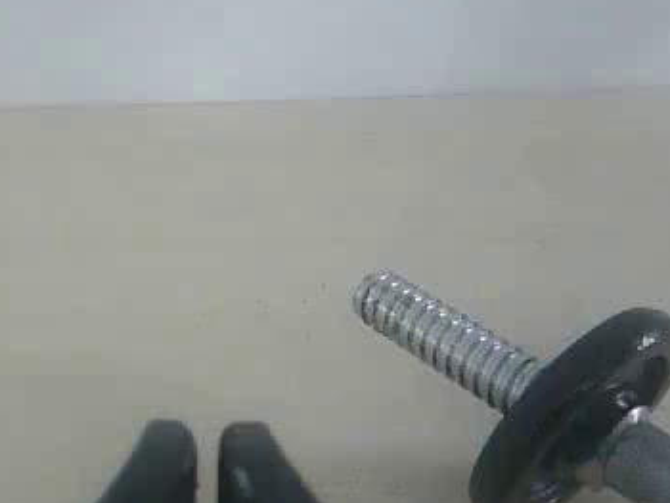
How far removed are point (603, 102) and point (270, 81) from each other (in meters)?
0.23

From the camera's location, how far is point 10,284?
0.48 m

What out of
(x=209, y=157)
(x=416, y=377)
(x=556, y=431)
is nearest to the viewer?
(x=556, y=431)

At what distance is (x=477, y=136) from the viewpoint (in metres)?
0.64

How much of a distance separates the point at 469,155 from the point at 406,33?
0.11 metres

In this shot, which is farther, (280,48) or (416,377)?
(280,48)

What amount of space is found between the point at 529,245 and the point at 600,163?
0.12 meters

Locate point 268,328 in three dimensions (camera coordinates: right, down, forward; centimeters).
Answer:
(-3.2, 3.7, 45.3)

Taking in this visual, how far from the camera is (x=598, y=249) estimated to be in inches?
20.59

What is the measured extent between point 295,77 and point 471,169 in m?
0.16

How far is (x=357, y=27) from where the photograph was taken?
665 mm

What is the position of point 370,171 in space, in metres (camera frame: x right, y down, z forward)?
(0.022, -0.050, 0.598)

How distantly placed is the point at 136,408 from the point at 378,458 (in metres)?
0.10

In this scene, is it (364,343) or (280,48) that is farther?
(280,48)

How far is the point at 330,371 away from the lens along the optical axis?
1.401ft

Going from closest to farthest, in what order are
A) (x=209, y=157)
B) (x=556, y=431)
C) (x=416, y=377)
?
(x=556, y=431)
(x=416, y=377)
(x=209, y=157)

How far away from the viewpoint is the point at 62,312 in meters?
0.46

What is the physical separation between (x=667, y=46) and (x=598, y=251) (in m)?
0.24

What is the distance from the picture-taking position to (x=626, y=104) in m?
0.69

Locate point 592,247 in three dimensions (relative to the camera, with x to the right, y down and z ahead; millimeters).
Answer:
(135, -2, 525)

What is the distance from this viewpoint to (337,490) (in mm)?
366

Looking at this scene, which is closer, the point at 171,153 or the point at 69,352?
the point at 69,352

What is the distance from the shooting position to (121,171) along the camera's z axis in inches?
23.30
